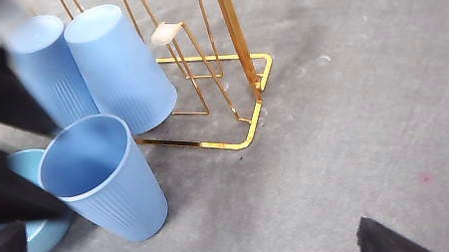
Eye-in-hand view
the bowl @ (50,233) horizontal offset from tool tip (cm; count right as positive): -12.9
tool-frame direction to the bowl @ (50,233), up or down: down
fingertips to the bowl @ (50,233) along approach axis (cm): 24.3
